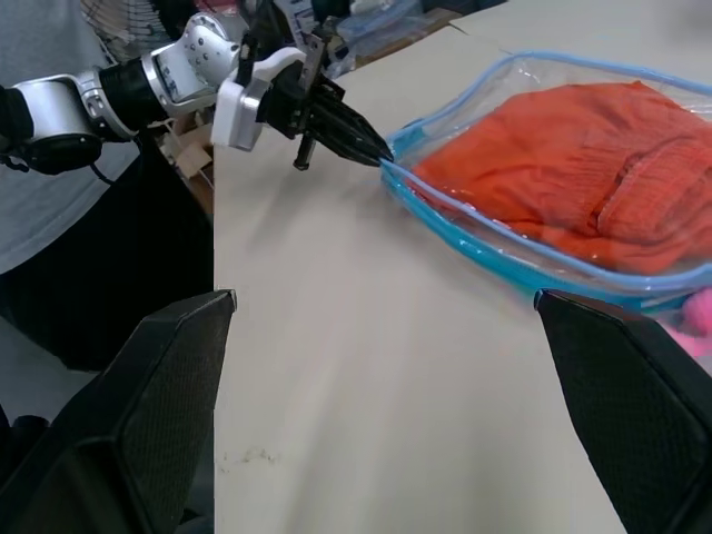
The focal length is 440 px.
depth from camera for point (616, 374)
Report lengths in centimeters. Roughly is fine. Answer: Point (616, 374) sits about 7 centimeters away.
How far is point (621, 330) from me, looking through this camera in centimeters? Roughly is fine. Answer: That's 7 centimeters.
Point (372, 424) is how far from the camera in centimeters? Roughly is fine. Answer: I'd say 23 centimeters.
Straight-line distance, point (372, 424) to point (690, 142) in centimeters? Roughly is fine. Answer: It's about 24 centimeters.
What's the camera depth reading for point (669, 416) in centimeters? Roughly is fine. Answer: About 6 centimeters from the camera.
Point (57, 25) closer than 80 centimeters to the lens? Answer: yes
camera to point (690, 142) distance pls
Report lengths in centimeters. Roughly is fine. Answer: 25 centimeters.
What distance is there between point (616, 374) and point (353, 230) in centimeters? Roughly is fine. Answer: That's roughly 30 centimeters.
